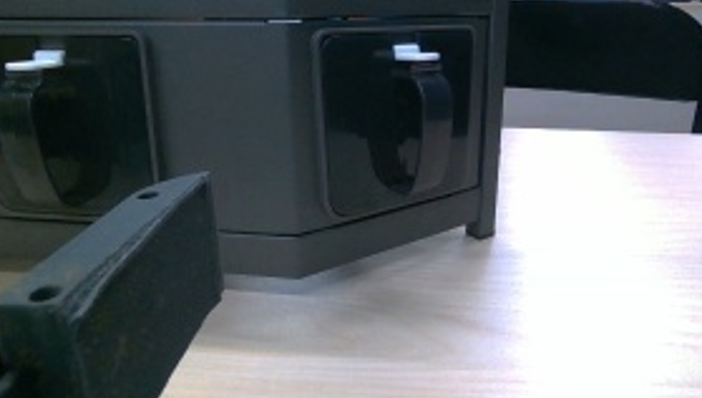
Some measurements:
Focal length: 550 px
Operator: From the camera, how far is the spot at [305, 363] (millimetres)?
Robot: About 180 millimetres from the camera.
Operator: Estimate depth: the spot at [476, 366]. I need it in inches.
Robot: About 6.8 inches from the camera.
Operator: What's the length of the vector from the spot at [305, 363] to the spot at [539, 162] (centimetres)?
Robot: Somewhere around 25.2 centimetres.
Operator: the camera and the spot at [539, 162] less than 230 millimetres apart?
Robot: no
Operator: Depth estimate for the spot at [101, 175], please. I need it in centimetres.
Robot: Roughly 21.0 centimetres.
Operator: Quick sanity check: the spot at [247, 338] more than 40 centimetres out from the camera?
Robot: no
